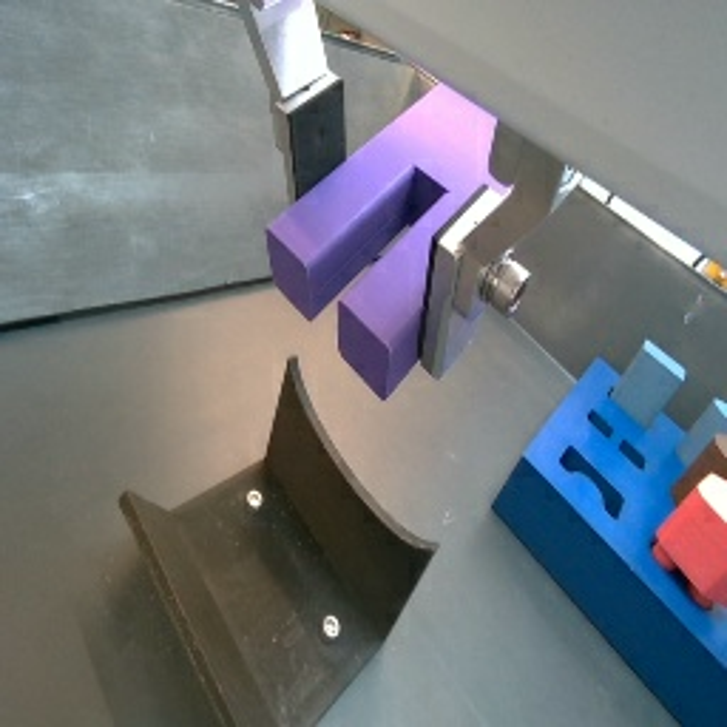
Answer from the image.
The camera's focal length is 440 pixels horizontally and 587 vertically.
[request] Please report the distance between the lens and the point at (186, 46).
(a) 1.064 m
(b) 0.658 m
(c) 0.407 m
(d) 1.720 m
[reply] c
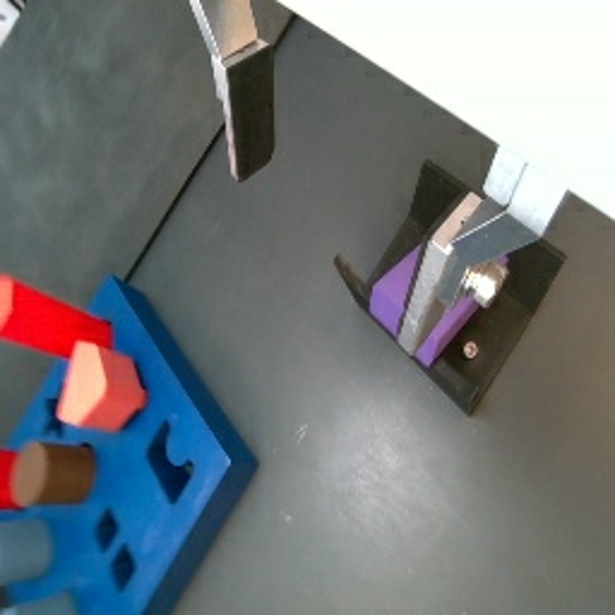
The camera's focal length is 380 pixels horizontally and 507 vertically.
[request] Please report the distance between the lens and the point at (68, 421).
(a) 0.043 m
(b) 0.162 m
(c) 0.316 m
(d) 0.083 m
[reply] c
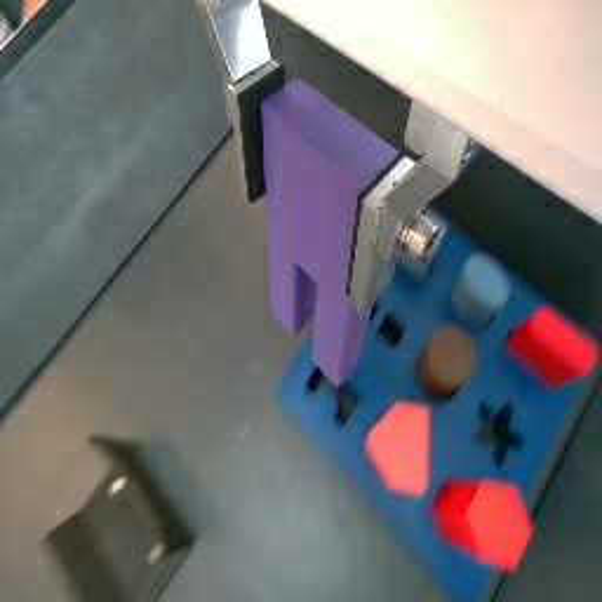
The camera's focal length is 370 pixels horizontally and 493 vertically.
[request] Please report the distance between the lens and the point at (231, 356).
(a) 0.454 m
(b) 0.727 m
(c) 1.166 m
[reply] a
